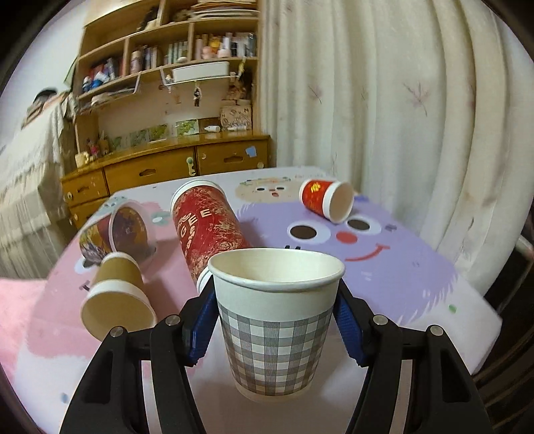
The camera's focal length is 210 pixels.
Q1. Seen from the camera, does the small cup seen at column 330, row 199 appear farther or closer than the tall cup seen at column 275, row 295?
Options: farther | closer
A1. farther

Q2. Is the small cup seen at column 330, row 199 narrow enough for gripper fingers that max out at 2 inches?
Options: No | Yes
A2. No

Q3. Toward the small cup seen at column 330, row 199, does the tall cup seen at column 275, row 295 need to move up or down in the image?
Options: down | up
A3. up

